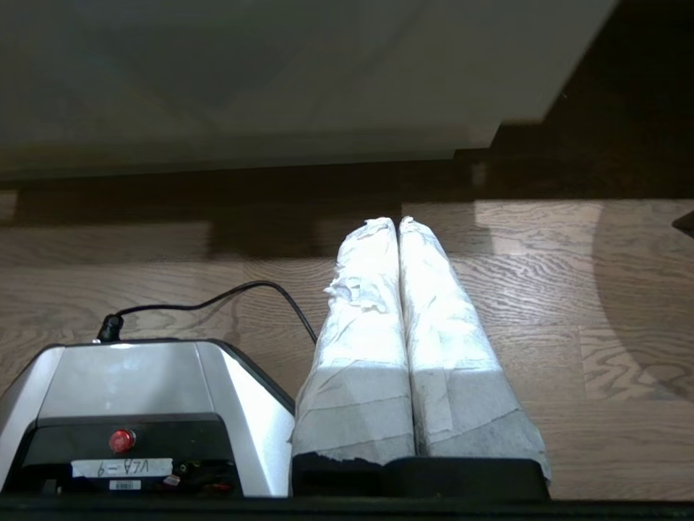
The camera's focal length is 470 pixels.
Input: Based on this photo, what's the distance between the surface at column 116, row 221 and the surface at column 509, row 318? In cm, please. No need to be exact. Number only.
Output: 77
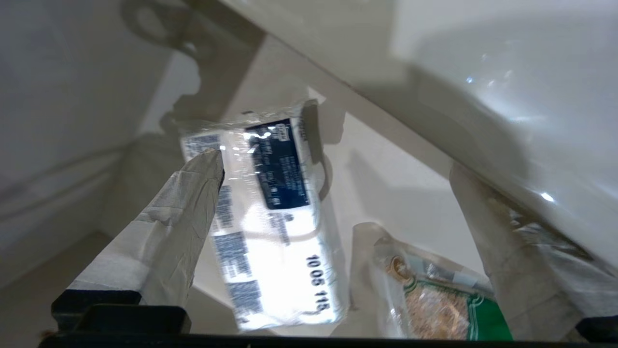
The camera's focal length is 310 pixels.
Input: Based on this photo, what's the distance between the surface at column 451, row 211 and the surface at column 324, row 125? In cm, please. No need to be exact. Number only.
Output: 14
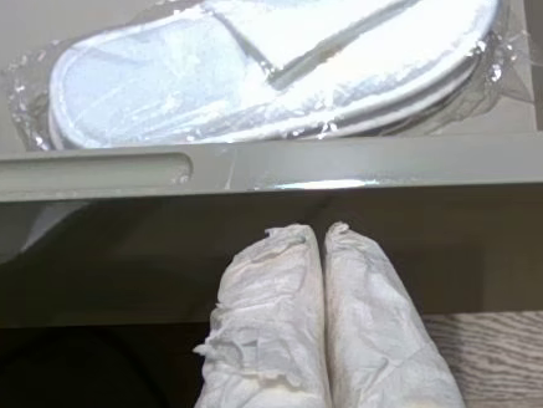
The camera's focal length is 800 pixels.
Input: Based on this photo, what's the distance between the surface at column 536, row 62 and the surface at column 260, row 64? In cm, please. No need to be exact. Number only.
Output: 16
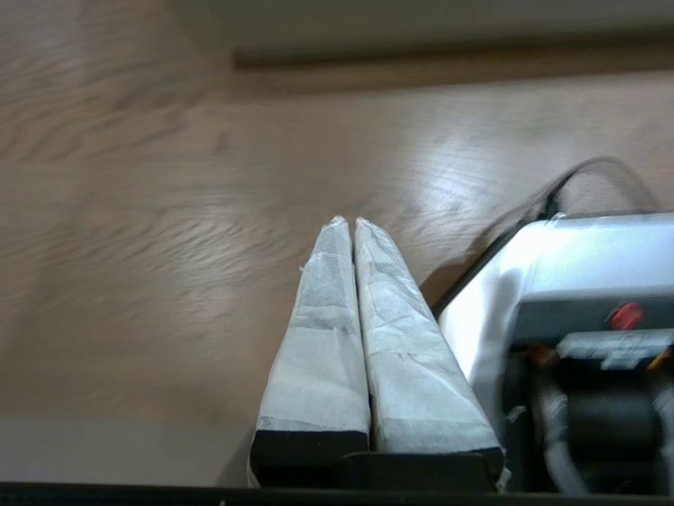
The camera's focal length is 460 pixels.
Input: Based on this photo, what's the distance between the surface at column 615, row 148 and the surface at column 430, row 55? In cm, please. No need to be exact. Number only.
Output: 37
